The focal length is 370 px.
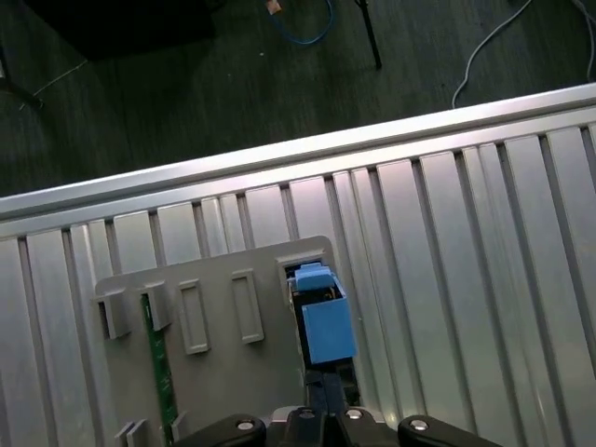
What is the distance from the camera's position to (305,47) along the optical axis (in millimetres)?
1169

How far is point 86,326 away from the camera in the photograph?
12.51 inches

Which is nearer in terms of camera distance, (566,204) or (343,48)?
(566,204)

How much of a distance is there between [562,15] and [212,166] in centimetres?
143.6

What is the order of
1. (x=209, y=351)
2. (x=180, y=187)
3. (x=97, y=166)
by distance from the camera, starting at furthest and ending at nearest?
1. (x=97, y=166)
2. (x=180, y=187)
3. (x=209, y=351)

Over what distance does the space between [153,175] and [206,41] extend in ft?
3.319

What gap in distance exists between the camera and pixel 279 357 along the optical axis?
12.25 inches

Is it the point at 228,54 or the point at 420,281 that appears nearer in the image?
the point at 420,281

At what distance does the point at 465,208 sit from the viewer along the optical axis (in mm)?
328

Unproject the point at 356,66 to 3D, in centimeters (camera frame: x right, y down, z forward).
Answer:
(18.4, -51.5, 116.8)

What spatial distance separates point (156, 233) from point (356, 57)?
1.054m

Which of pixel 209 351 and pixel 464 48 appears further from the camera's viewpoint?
pixel 464 48

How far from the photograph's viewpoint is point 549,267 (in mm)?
324

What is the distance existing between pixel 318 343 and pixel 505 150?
0.923ft

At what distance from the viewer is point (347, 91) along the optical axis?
3.804ft

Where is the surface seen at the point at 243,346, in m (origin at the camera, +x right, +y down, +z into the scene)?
(-0.046, 0.100, 0.311)

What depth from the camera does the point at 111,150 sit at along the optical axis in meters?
1.133

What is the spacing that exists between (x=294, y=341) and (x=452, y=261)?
0.508 feet

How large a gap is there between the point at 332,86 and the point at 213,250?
0.978 meters

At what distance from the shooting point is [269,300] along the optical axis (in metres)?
0.313

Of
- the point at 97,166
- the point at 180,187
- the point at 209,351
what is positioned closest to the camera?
the point at 209,351

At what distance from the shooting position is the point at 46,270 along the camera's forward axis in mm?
320

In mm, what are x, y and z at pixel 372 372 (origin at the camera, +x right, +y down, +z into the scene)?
(64, 126, 319)
